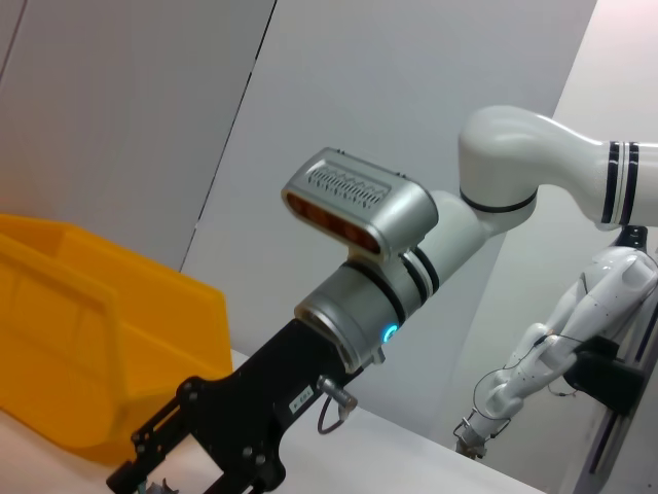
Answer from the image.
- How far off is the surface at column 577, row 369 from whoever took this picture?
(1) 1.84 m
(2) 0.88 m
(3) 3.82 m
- (1) 1.84 m
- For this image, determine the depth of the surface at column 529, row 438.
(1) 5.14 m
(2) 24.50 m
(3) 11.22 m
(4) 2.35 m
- (4) 2.35 m
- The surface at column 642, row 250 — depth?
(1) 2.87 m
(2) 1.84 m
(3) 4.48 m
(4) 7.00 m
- (2) 1.84 m
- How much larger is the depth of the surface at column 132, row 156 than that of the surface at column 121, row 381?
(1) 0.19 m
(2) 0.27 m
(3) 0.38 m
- (2) 0.27 m
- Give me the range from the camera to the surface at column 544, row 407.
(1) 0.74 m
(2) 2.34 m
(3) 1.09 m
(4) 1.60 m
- (2) 2.34 m
